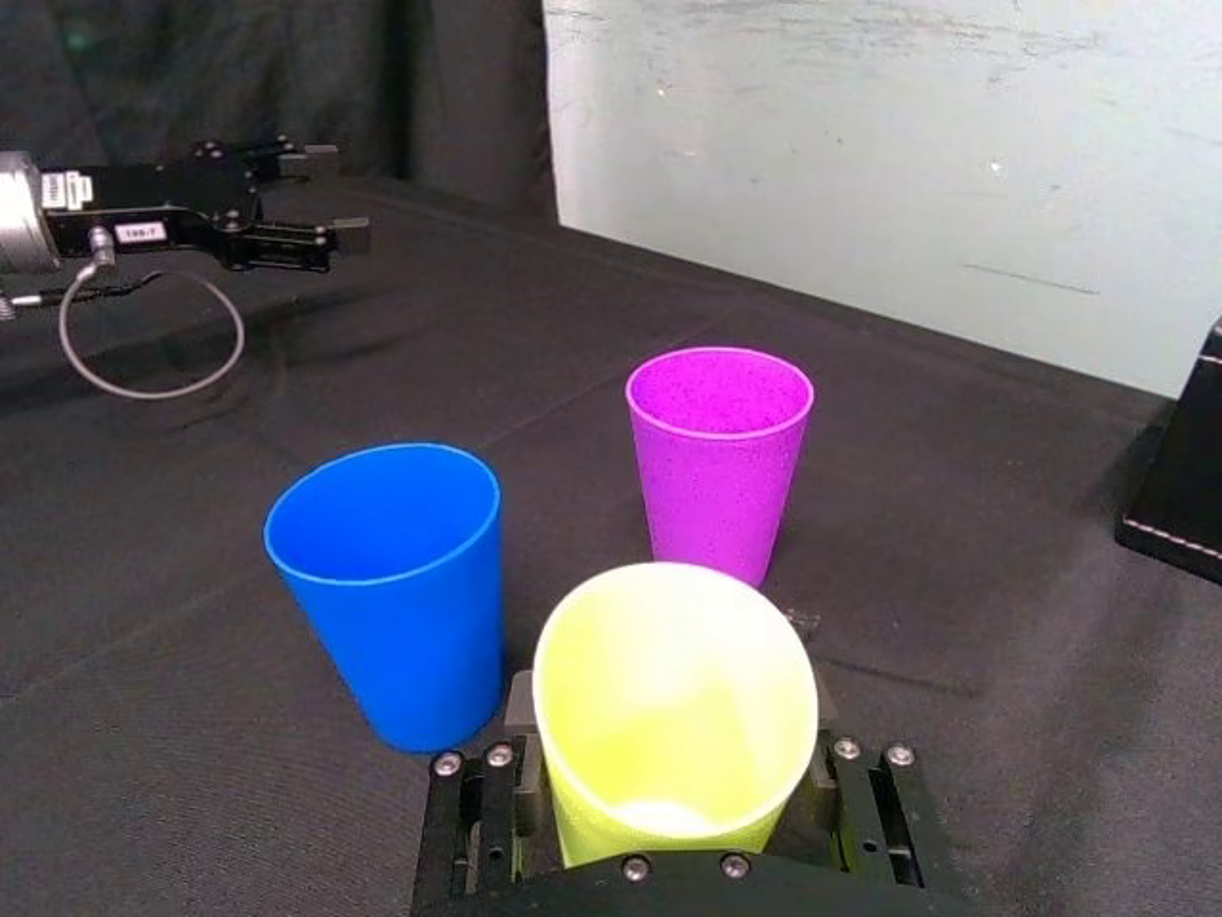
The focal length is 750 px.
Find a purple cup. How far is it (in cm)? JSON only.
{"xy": [718, 415], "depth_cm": 30.1}
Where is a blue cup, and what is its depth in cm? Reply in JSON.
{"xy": [384, 539], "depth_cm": 24.5}
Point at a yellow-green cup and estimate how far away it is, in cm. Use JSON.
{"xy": [652, 686], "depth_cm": 18.2}
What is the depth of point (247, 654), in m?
0.27
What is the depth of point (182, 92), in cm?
72.3
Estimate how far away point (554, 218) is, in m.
0.94
